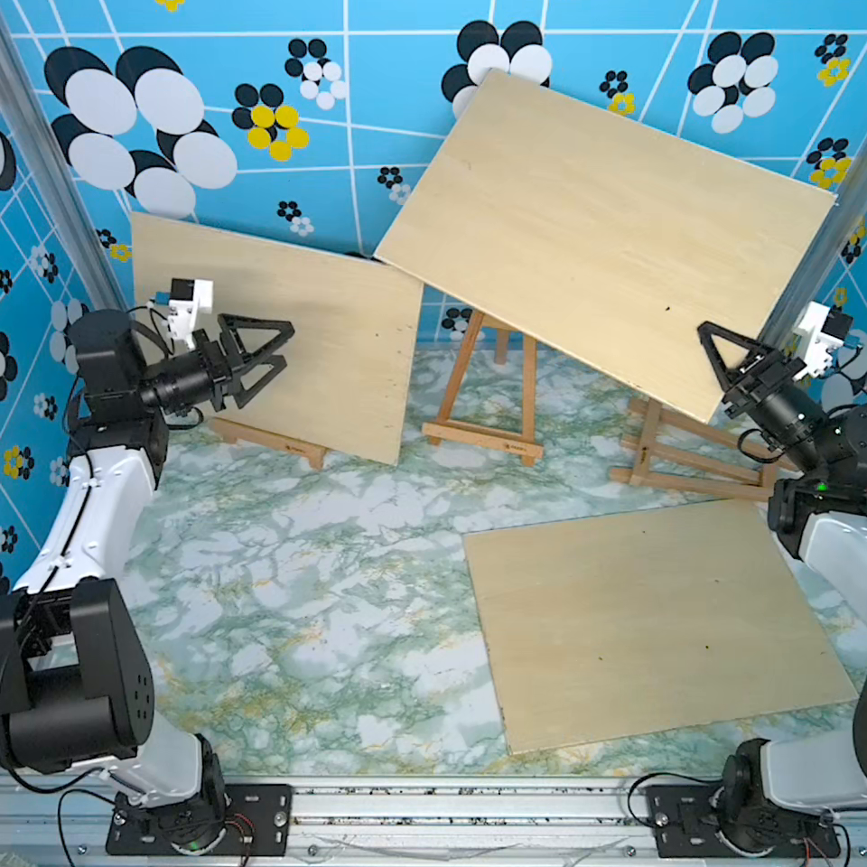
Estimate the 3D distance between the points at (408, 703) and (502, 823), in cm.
16.7
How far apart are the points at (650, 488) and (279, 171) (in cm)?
75.1
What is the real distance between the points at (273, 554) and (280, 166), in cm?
57.6
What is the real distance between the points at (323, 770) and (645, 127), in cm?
85.9
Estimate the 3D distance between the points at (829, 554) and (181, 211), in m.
0.97
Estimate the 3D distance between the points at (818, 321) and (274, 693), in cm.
77.1
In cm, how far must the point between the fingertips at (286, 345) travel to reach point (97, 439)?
23.3
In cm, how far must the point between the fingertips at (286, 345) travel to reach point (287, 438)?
28.4
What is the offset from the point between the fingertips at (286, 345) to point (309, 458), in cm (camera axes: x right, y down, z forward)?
-1.5, 15.2, 27.5
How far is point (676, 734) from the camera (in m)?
0.81
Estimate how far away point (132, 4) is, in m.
0.83
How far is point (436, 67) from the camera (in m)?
0.90
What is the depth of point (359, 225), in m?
1.08
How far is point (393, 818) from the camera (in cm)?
76.7
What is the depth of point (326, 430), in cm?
99.2
